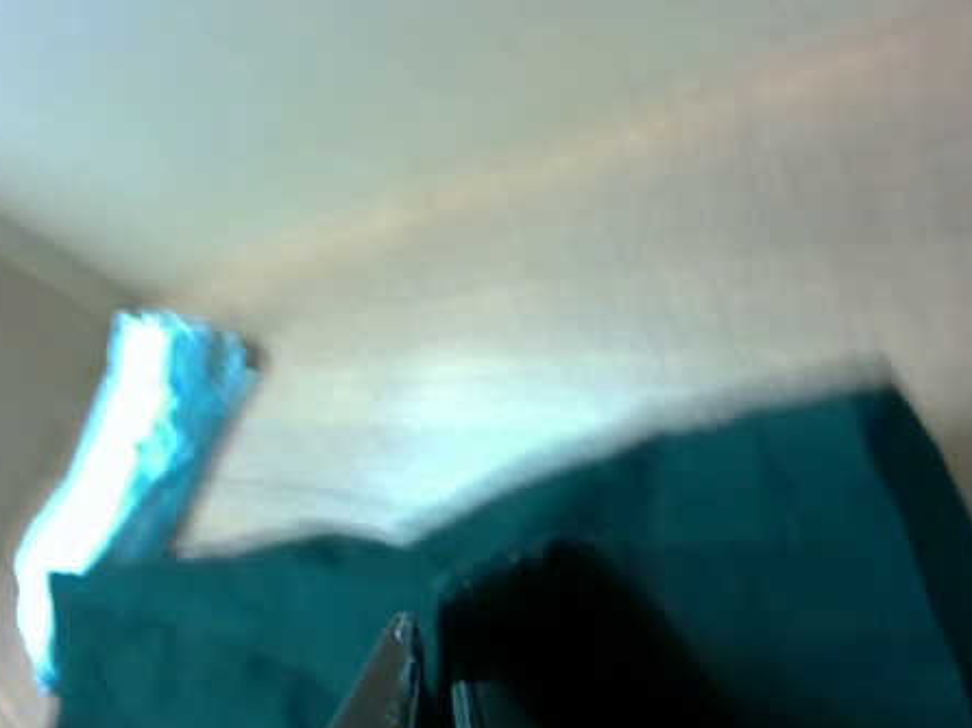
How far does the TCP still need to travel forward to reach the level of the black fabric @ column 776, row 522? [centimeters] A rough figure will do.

9

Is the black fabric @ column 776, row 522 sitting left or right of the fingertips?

right

